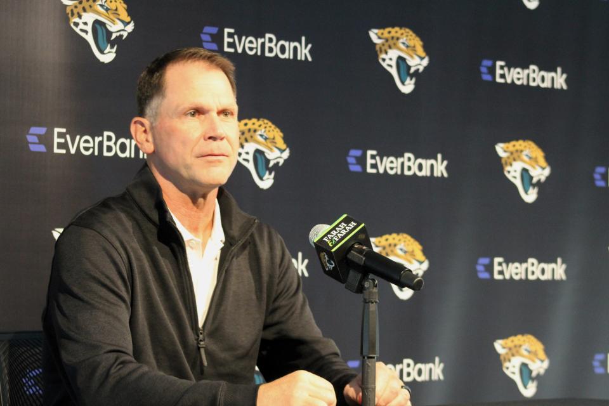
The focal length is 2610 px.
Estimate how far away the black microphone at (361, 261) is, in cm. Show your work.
Opposite edges: (338, 217), (416, 291)
Actual span parallel to the image plane ≈ 20.7 cm
Span in the image = √((416 − 338)² + (291 − 217)²) = 108 px
Depth = focal length × actual span ÷ span in the image = 2610 × 20.7 ÷ 108 = 500.2 cm
